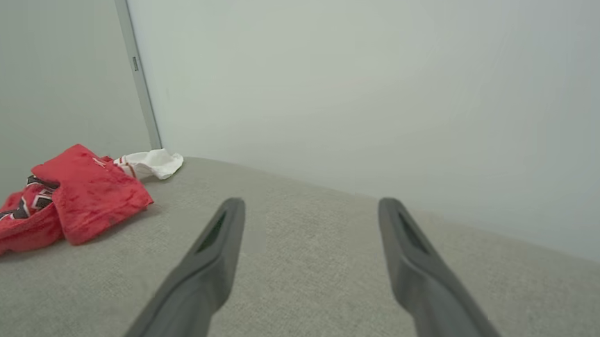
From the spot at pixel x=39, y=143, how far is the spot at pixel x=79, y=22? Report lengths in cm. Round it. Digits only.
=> 30
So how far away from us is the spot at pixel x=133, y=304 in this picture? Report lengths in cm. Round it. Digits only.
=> 27
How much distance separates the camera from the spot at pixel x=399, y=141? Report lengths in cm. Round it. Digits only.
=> 57
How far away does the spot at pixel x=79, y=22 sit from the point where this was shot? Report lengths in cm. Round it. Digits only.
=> 81
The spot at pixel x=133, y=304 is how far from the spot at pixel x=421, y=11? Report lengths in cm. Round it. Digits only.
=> 50
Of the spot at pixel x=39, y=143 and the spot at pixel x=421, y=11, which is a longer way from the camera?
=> spot at pixel x=39, y=143
